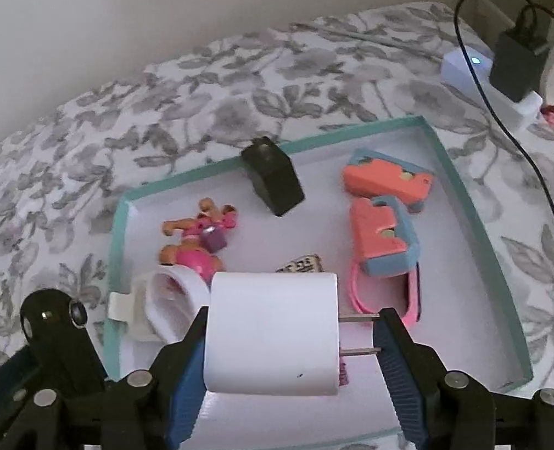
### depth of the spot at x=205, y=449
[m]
0.202 m

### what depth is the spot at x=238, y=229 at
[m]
0.284 m

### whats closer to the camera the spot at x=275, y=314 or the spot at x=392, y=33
the spot at x=275, y=314

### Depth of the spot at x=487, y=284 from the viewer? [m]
0.207 m

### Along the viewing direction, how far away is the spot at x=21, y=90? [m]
0.499 m

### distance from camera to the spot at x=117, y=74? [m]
0.518 m

